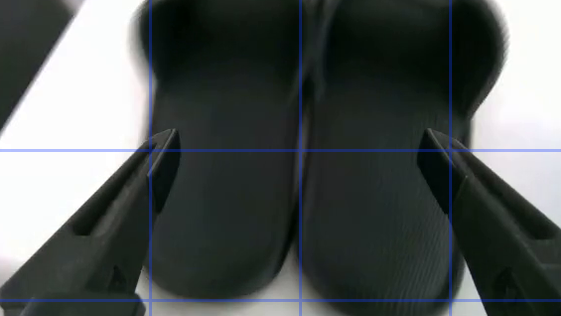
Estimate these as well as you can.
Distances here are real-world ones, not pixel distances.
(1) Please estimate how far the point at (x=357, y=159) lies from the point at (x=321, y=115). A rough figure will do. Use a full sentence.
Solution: Measured in 3D, the distance from the point at (x=357, y=159) to the point at (x=321, y=115) is 4 centimetres.
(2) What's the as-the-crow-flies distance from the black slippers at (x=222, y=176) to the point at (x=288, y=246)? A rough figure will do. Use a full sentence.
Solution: From the black slippers at (x=222, y=176) to the point at (x=288, y=246) it is 6 centimetres.
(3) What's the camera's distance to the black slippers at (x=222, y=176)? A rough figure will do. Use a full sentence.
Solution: From where the picture was taken, the black slippers at (x=222, y=176) are about 20 centimetres away.
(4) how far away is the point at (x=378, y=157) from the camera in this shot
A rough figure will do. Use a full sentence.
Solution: The distance from the camera to the point at (x=378, y=157) comes out to 21 centimetres.
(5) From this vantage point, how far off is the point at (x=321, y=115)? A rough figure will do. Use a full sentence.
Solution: From the lens, the point at (x=321, y=115) is about 23 centimetres away.
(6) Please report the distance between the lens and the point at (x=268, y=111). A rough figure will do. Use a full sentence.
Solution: The point at (x=268, y=111) appears at a camera distance of 23 centimetres.
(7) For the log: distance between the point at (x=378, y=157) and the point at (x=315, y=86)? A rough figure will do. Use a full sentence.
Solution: The direct distance between the point at (x=378, y=157) and the point at (x=315, y=86) works out to 7 centimetres.
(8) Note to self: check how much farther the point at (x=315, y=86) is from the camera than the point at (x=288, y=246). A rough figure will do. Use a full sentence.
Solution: Depth-wise, the point at (x=315, y=86) exceeds the point at (x=288, y=246) by 4 centimetres.
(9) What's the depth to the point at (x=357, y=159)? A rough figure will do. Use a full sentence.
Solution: The camera sees the point at (x=357, y=159) at a depth of 21 centimetres.
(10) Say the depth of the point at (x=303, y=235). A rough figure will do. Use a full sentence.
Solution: The camera sees the point at (x=303, y=235) at a depth of 20 centimetres.
